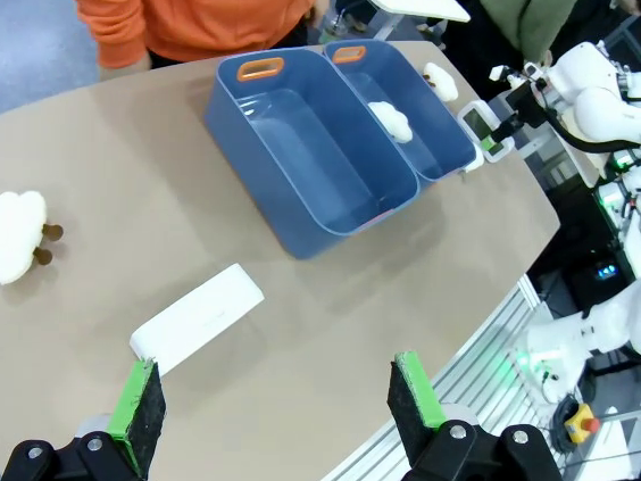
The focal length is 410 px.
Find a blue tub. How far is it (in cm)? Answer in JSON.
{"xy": [324, 172], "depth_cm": 60.2}
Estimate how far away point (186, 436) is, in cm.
40.1
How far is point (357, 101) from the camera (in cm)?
56.9
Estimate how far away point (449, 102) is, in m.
0.862
